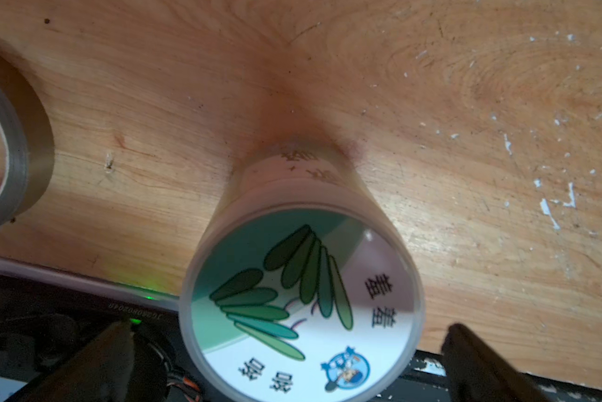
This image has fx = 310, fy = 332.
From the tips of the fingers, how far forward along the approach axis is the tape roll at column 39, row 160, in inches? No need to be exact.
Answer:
3 in.
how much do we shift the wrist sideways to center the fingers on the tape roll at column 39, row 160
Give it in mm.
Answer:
Left 130 mm.
